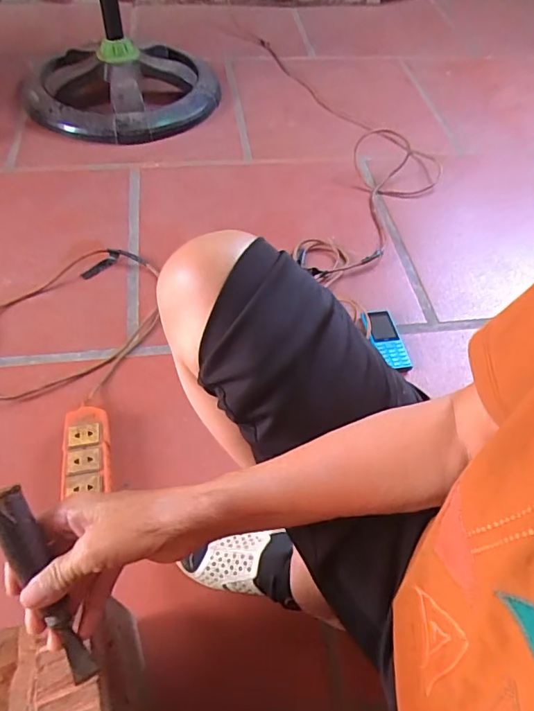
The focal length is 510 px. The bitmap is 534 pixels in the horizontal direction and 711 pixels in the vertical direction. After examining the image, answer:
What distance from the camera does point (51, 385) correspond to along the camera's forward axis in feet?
2.534

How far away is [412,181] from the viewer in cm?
114.4

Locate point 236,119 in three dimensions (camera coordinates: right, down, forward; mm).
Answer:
(-78, -598, 1286)

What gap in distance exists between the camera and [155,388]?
779mm

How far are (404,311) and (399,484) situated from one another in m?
0.588

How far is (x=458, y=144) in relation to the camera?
1.271 m

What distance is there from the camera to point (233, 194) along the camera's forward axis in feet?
3.623

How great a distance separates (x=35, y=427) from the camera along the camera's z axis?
0.733 meters

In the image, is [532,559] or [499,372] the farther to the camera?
[499,372]

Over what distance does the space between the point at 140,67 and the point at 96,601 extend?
1311 millimetres

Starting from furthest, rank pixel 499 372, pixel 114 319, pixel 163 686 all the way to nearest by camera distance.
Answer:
1. pixel 114 319
2. pixel 163 686
3. pixel 499 372

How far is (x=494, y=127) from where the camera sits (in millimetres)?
1323

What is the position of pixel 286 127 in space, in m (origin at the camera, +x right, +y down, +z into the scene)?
(0.048, -0.575, 1.281)

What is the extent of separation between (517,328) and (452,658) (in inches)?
7.67

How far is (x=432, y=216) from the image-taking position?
42.07 inches

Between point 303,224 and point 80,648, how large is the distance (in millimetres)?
893

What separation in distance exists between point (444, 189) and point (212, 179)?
51.6 centimetres

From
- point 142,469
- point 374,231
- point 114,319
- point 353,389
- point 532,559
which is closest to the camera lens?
point 532,559

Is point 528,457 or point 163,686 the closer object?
point 528,457

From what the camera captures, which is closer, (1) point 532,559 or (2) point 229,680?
(1) point 532,559

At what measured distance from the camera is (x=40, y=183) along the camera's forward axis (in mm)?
1107

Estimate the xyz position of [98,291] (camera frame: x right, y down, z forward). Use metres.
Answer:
(-0.299, -0.114, 0.904)

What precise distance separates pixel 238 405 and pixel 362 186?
904 mm
